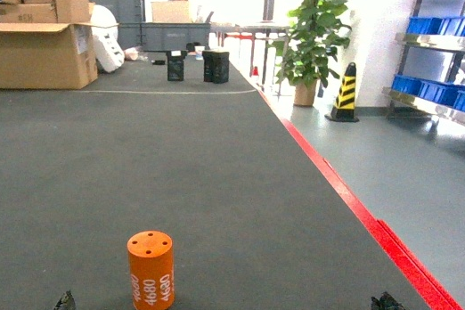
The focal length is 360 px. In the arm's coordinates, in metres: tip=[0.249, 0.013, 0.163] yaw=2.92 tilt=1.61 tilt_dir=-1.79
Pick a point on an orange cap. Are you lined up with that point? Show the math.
Orange cap: at (151, 273)
Where the gripper would land if it went straight down: below the picture
Gap right in the picture ≈ -0.045 m
Gap up in the picture ≈ 0.197 m
Picture right, in the arm's axes = (cos(yaw), sin(yaw)) = (cos(2.92), sin(2.92)) = (-0.976, 0.220)
Picture up, in the arm's axes = (-sin(yaw), cos(yaw)) = (-0.220, -0.976)
Move = gap right · picture right + gap up · picture up = -0.045 · (-0.976, 0.220) + 0.197 · (-0.220, -0.976) = (0.001, -0.202) m
Target = tip + move = (0.249, 0.013) + (0.001, -0.202) = (0.250, -0.189) m
Length of the move = √(0.001² + (-0.202)²) = 0.202 m
Lined up (within 0.02 m)? 0.202 ≥ 0.02, so no
